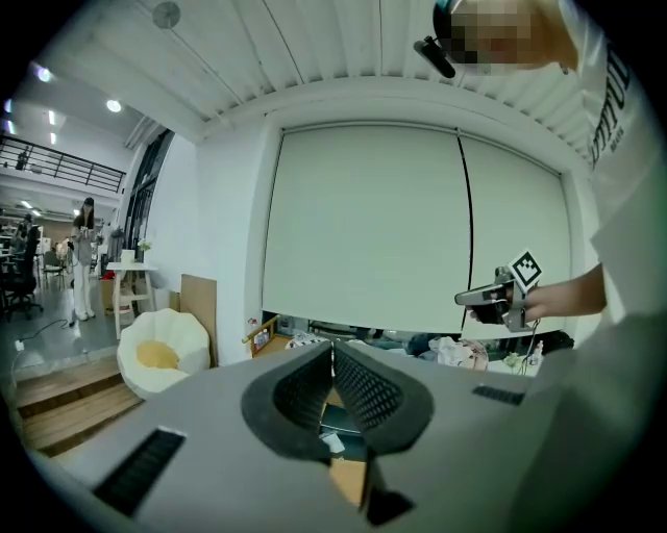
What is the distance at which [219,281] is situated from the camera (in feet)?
4.111

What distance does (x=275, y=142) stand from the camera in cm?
129.4

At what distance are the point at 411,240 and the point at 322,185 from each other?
0.875 m

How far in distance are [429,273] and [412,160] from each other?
0.981 m

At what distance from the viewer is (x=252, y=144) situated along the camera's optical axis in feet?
3.951

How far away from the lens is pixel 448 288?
1098 mm

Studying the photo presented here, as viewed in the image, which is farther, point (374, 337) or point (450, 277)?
point (374, 337)

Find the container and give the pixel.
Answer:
(341, 425)

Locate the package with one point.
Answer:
(331, 442)

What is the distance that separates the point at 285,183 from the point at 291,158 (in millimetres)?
281

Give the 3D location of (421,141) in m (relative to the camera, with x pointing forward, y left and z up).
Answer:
(1.118, -0.813, 1.159)

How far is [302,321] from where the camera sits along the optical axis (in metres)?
1.945

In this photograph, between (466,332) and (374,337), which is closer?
(466,332)

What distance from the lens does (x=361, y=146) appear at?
1.219 m

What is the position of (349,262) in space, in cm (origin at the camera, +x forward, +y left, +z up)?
(124.1, -12.7, 2.3)

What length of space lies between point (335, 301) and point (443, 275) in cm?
90.4

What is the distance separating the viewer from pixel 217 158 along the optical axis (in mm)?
1314

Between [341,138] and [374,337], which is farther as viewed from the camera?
[374,337]

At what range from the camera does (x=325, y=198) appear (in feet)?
4.188
